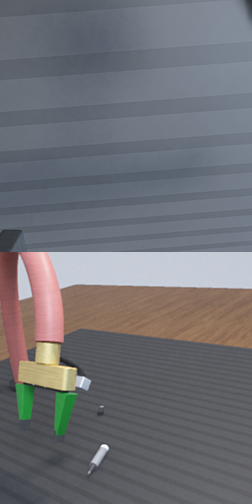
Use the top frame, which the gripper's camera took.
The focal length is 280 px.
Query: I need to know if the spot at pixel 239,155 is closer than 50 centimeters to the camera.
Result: Yes.
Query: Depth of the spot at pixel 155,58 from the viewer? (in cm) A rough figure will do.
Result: The depth is 15 centimeters.
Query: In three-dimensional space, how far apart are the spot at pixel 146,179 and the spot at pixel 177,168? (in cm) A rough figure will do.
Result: Estimated: 3 centimeters.
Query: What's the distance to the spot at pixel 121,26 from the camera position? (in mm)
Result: 140 millimeters.
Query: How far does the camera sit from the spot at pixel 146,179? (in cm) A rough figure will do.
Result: I'd estimate 23 centimeters.
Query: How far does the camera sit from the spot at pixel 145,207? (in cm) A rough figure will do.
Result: 26 centimeters, roughly.
